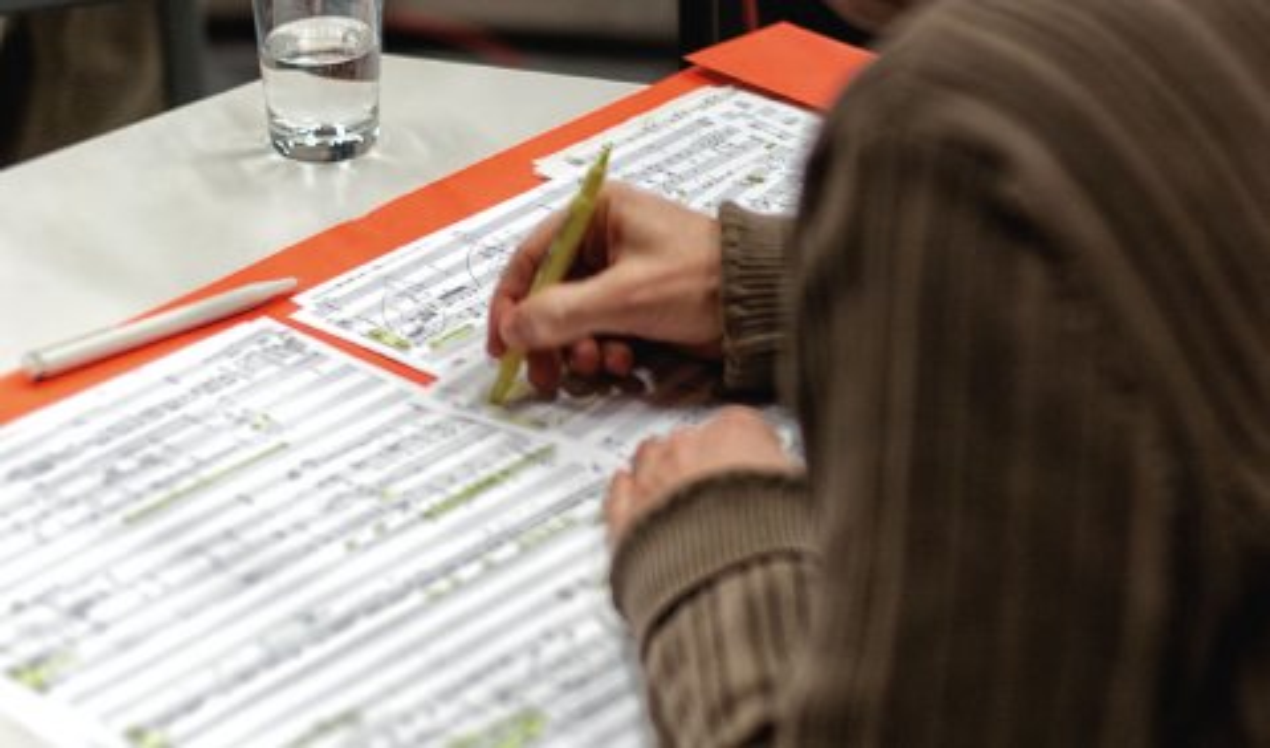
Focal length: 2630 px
Query: What distance separates the white pen @ (x=149, y=330) from the camera? I need it in m. Roughly is fine.
Result: roughly 1.3 m
Query: How long is the ribbed sleeve cuff @ (x=706, y=539)? I need it in m. Roughly is fine.
Result: roughly 0.1 m
Query: Please give distance of the yellow pencil @ (x=558, y=263) from the ribbed sleeve cuff @ (x=706, y=539). I need it in m. Roughly is fine.
Result: roughly 0.3 m
Query: For a 0.025 m opening, is the white pen @ (x=149, y=330) narrow enough? Return a boolean.
Result: true
